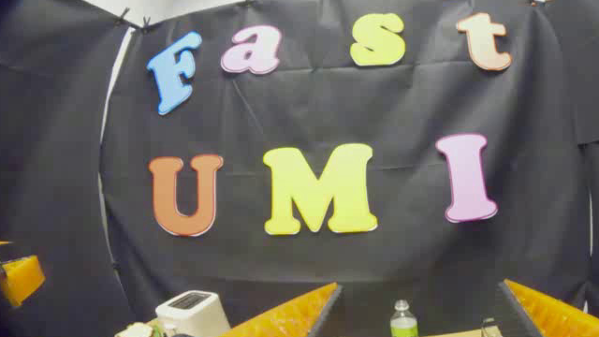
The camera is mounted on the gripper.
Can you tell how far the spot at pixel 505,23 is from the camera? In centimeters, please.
82.0 centimetres
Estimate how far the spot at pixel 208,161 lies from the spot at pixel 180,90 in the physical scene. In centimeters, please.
33.4 centimetres
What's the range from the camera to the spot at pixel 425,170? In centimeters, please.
84.9 centimetres
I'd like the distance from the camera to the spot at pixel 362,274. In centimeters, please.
86.9 centimetres
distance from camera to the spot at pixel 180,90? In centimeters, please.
105.5 centimetres
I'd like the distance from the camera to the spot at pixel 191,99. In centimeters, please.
104.7 centimetres
